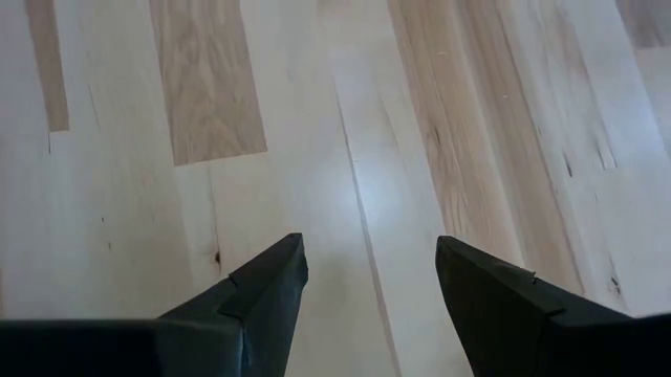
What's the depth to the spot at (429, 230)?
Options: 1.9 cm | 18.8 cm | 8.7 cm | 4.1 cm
18.8 cm
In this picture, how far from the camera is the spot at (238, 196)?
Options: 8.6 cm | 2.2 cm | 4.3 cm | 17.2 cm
17.2 cm
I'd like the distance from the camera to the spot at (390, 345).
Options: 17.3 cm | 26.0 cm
17.3 cm
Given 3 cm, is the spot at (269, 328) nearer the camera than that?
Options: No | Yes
No
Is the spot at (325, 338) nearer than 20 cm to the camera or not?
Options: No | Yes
Yes
